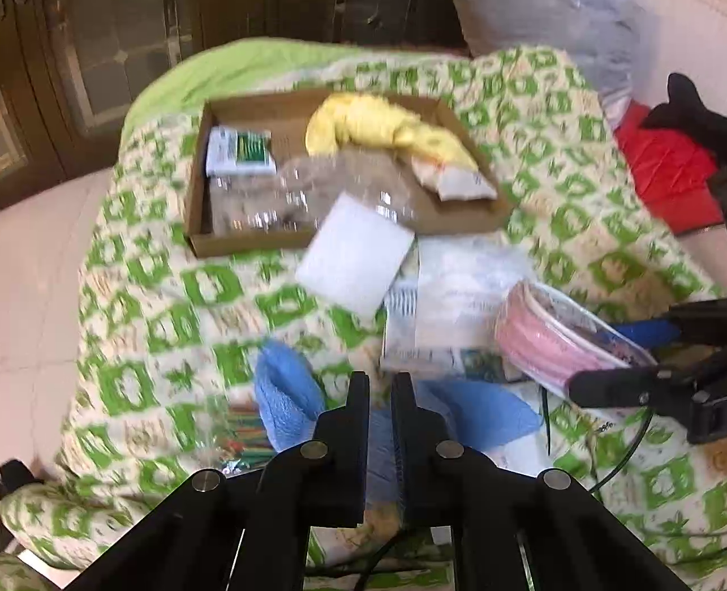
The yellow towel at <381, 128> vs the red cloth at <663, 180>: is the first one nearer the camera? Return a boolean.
true

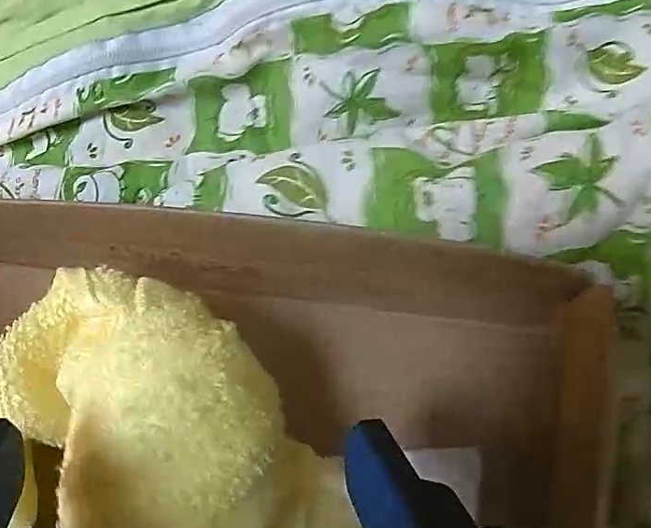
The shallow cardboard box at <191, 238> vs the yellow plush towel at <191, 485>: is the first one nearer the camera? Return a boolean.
false

